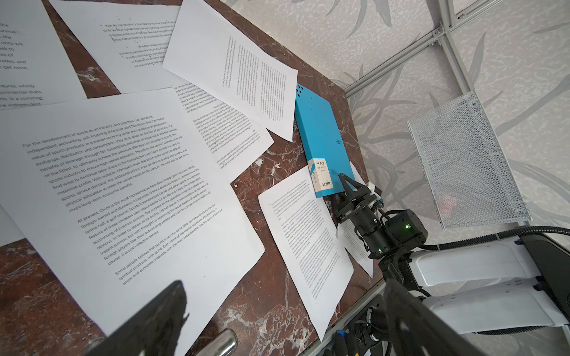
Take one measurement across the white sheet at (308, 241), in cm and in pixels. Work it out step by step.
Physical size ≈ 29.4 cm
Edge pixels: (281, 181), (337, 304)
Size in pixels = √((337 − 281)² + (304 − 181)²) = 135 px
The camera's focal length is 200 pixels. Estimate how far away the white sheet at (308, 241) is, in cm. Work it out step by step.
Distance = focal length × physical size ÷ size in pixels = 200 × 29.4 ÷ 135 = 43.6 cm
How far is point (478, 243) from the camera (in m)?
0.365
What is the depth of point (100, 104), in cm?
24.6
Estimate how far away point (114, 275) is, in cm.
21.4
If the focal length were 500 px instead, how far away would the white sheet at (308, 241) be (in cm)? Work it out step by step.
Distance = focal length × physical size ÷ size in pixels = 500 × 29.4 ÷ 135 = 108.9 cm
